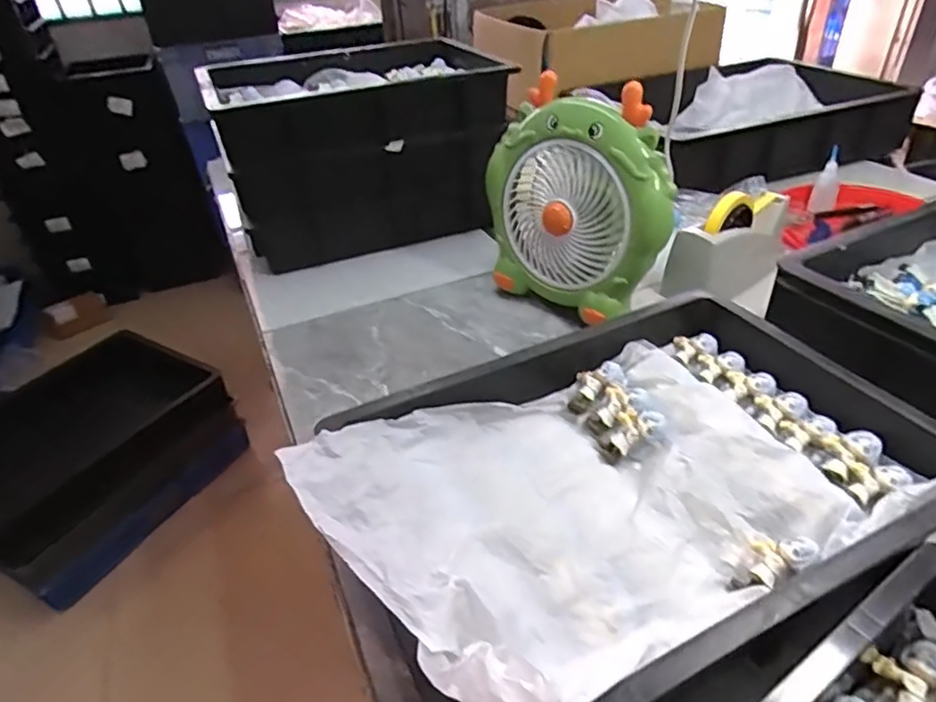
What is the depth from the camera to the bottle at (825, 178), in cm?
99.9
